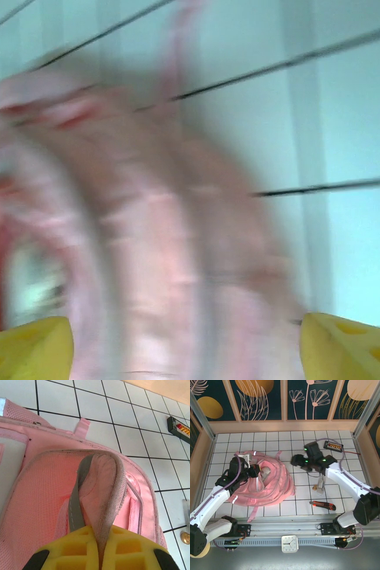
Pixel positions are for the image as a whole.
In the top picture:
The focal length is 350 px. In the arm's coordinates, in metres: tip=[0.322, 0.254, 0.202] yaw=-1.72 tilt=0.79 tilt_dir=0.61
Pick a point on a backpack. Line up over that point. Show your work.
Backpack: pixel (134, 281)
Going straight down, the gripper lands at: (335, 268)
Offset right in the image: about -0.091 m
Offset up in the image: about -0.002 m
Image right, in the arm's axes = (cos(yaw), sin(yaw)) = (cos(-1.72), sin(-1.72)) = (-0.149, -0.989)
Image up, in the arm's axes = (-sin(yaw), cos(yaw)) = (0.989, -0.149)
Move = offset right * image right + offset up * image up = -0.091 * (-0.149, -0.989) + (-0.002) * (0.989, -0.149) = (0.012, 0.090) m
Goal = tip + move = (0.322, 0.254) + (0.012, 0.090) = (0.334, 0.344) m
Distance to move = sqrt(0.012^2 + 0.090^2) = 0.091 m
Already lined up (within 0.02 m)? 0.091 >= 0.02, so no
